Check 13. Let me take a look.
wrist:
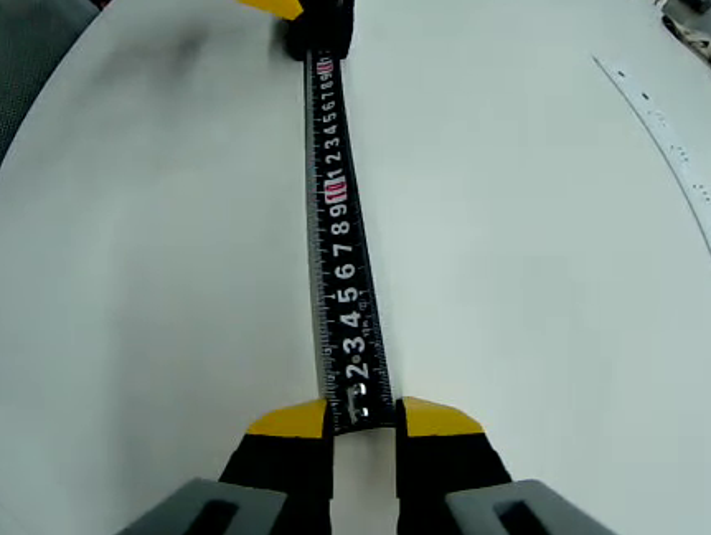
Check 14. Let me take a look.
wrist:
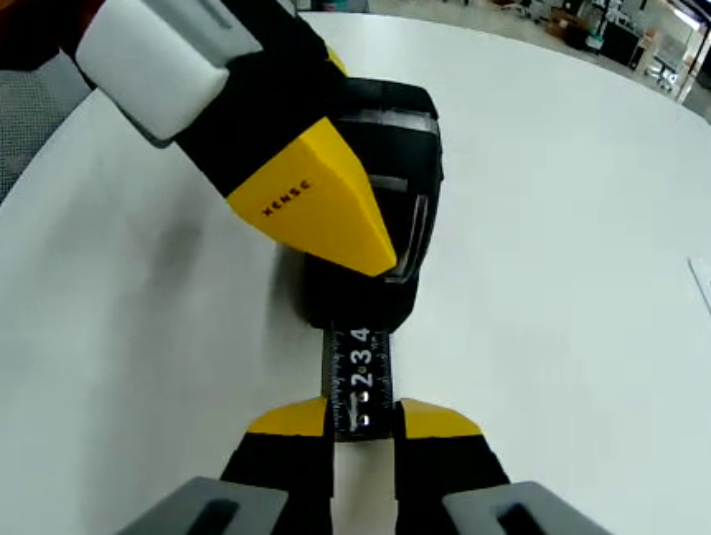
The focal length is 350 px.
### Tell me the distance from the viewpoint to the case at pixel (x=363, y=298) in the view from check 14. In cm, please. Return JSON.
{"value_cm": 12.8}

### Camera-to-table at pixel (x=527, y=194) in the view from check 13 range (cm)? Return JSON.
{"value_cm": 17.2}

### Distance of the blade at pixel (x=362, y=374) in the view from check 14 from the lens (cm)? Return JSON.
{"value_cm": 12.2}

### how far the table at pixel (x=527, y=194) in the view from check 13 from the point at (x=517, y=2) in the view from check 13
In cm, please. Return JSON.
{"value_cm": 29.2}

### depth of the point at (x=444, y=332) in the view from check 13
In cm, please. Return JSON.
{"value_cm": 14.3}

